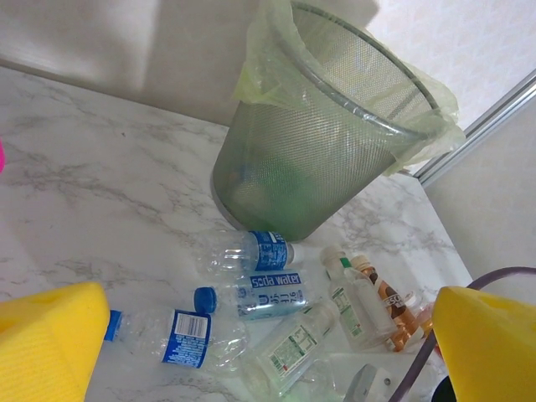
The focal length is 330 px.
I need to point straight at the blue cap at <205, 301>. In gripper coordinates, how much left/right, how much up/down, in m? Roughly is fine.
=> Move the gripper 0.08 m to the left and 0.23 m down.
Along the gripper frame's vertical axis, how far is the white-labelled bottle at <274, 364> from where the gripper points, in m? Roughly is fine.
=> Go 0.27 m down.
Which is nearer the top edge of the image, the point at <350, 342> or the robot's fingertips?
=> The robot's fingertips are nearer the top of the image than the point at <350, 342>.
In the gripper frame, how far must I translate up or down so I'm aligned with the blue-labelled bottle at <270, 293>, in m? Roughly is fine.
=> Move 0.24 m down.
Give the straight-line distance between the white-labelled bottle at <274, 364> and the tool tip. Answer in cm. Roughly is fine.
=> 31 cm.
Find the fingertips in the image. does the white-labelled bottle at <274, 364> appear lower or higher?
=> The white-labelled bottle at <274, 364> is lower in the image.
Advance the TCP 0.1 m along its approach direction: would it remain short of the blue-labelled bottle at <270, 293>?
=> Yes.
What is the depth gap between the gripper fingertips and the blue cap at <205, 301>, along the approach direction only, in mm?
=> 212 mm ahead.
